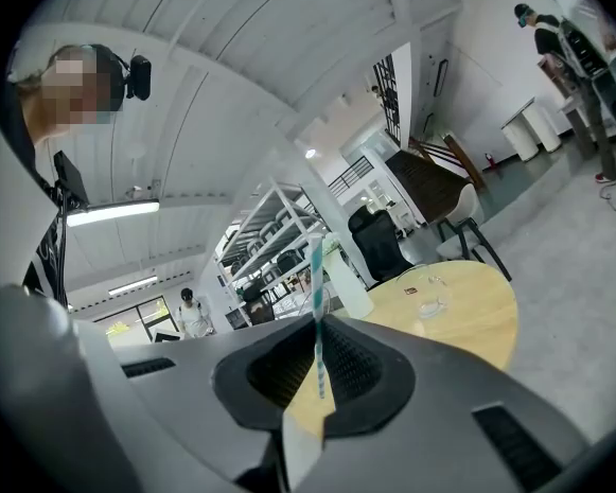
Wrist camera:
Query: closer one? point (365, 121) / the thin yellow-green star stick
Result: I can't tell, because I don't see any thin yellow-green star stick.
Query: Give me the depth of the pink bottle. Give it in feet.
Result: I'd need a view that shows the pink bottle, and this one doesn't.
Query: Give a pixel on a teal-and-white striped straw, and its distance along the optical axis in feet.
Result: (317, 285), 0.3 ft
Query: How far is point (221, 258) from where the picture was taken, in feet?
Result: That's 8.2 ft.
